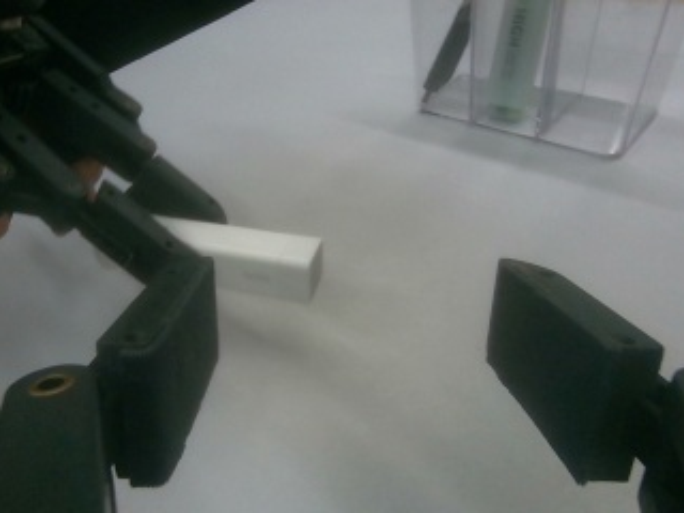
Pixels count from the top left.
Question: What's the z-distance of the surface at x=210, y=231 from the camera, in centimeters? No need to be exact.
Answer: The depth of the surface at x=210, y=231 is 18 centimeters.

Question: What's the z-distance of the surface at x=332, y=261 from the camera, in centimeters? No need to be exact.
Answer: The depth of the surface at x=332, y=261 is 23 centimeters.

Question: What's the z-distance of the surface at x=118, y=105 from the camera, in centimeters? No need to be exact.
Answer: The depth of the surface at x=118, y=105 is 19 centimeters.

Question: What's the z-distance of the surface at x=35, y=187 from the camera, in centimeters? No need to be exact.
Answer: The depth of the surface at x=35, y=187 is 15 centimeters.

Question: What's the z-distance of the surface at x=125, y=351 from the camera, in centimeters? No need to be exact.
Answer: The depth of the surface at x=125, y=351 is 6 centimeters.

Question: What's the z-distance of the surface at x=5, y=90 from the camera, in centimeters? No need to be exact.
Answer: The depth of the surface at x=5, y=90 is 16 centimeters.

